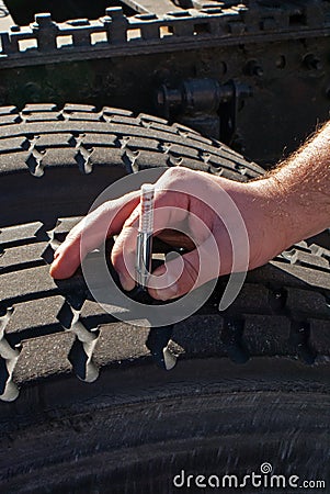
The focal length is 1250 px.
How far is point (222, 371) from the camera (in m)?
0.978
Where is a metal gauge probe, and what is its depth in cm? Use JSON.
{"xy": [145, 235], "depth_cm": 96.9}
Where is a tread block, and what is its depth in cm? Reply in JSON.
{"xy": [44, 357], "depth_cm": 94.3}
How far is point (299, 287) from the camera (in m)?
1.095
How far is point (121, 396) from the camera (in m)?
0.949
